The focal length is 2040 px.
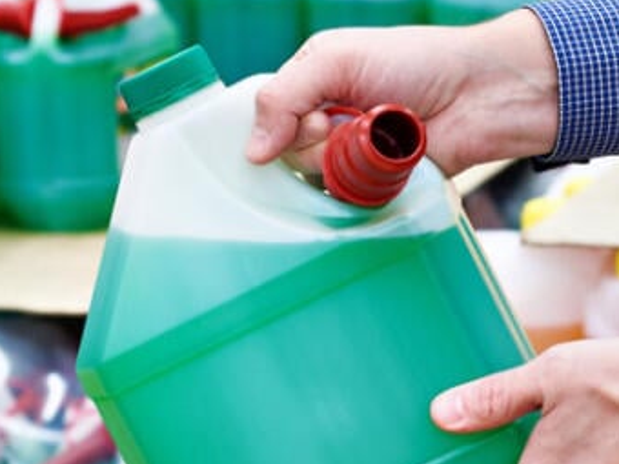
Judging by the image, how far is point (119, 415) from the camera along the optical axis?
126 cm

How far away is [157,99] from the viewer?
50.3 inches

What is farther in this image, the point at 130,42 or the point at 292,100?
the point at 130,42

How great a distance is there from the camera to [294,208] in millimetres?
1272

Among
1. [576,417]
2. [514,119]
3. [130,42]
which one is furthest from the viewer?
[130,42]

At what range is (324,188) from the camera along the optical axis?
1298 mm

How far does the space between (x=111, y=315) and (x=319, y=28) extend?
160 cm

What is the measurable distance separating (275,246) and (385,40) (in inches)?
8.1

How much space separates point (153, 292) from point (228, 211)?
0.22ft

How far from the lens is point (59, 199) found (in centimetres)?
259

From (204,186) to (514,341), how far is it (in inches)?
9.1

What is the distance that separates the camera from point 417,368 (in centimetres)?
128

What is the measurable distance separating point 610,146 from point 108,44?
121 cm

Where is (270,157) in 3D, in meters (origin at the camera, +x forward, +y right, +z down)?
(1.27, -0.02, -0.05)

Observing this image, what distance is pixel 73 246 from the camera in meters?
2.57

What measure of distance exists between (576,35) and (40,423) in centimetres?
104

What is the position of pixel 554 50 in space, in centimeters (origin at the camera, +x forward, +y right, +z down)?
(144, 17, -13)

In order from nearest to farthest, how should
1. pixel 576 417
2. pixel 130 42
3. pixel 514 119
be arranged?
pixel 576 417 → pixel 514 119 → pixel 130 42

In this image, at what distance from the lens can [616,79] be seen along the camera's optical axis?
144 cm

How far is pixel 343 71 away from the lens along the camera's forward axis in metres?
1.37

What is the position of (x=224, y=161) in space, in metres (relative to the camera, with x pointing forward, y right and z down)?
(1.28, -0.05, -0.04)

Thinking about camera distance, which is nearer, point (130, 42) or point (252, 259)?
point (252, 259)
